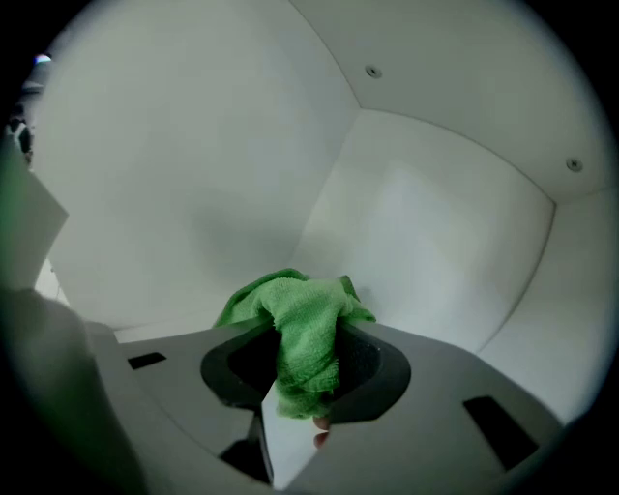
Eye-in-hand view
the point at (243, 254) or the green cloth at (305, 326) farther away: the point at (243, 254)
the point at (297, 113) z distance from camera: 10.2 cm
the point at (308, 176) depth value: 14.8 cm
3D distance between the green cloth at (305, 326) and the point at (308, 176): 14.0 cm
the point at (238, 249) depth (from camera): 14.0 cm
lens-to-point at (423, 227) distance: 12.0 cm
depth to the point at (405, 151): 12.1 cm
